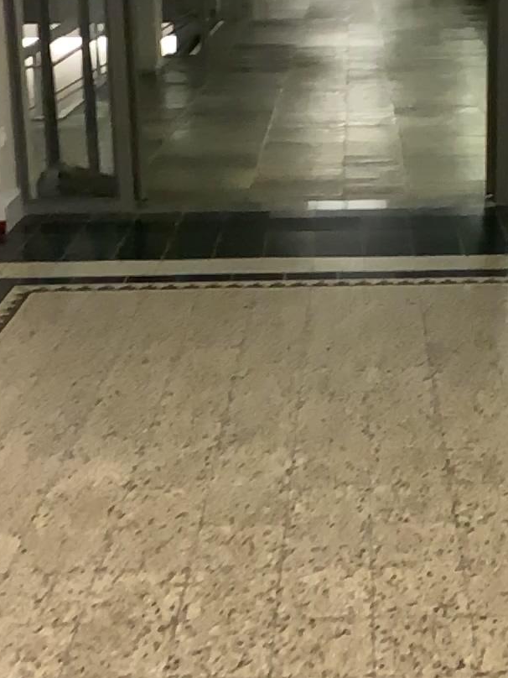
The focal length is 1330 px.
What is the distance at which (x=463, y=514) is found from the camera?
3.19 meters

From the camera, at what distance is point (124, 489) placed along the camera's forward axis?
11.1ft

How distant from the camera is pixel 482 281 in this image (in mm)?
4766

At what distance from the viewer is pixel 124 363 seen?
13.7 ft

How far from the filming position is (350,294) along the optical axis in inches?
185

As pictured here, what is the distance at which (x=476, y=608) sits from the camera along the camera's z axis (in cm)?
280

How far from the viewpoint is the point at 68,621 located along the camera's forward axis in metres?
2.82

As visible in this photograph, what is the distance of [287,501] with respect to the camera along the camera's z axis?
3.29m
